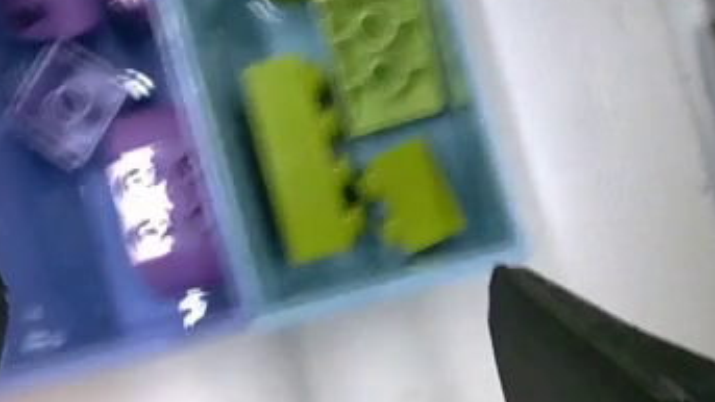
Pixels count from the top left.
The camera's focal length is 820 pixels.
My fingers vs the yellow-green lego at <319, 225>: how far apart, left to right?
right 21 millimeters
Tell me the along-axis distance from the gripper's tips to the yellow-green lego at <319, 225>.
69 millimeters
